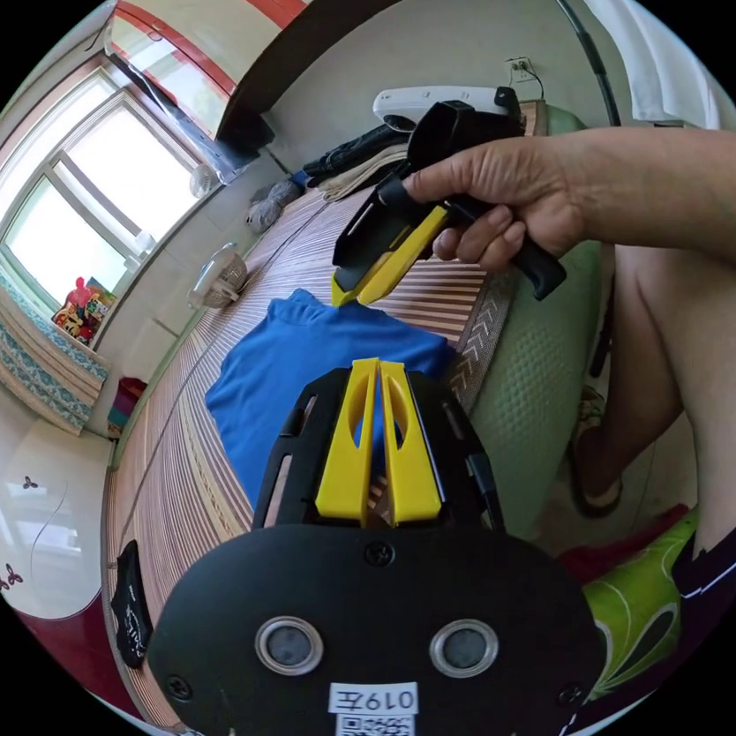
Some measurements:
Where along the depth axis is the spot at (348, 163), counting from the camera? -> 0.76 metres
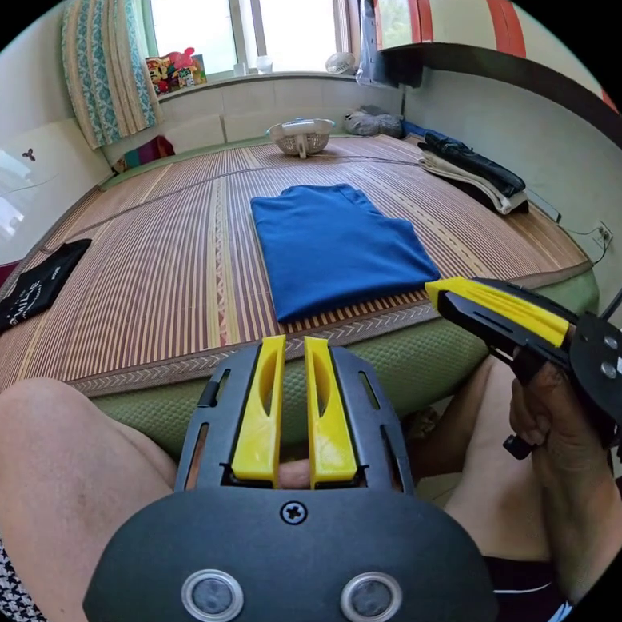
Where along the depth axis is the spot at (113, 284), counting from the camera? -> 0.46 metres
